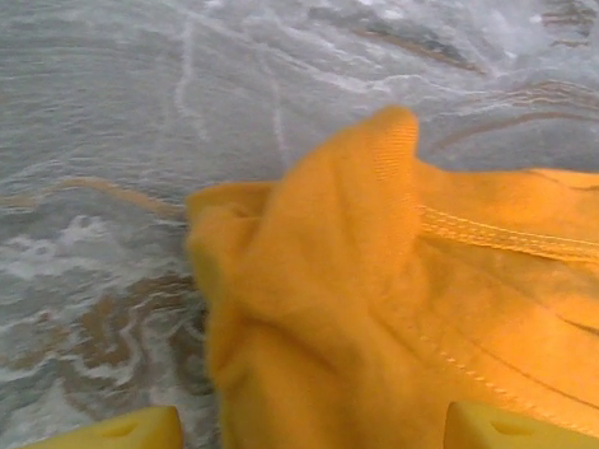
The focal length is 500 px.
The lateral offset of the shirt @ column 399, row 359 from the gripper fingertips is 0.018 m to the right.
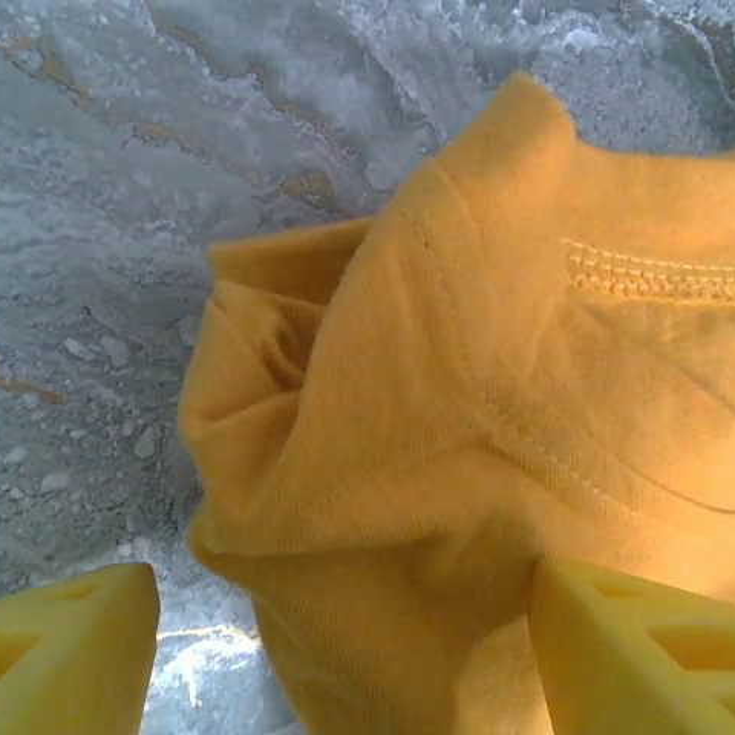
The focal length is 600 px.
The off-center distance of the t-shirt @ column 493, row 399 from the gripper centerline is 0.021 m to the right.
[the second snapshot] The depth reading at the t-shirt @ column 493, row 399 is 0.084 m.
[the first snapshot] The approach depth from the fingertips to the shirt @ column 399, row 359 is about 0.014 m.
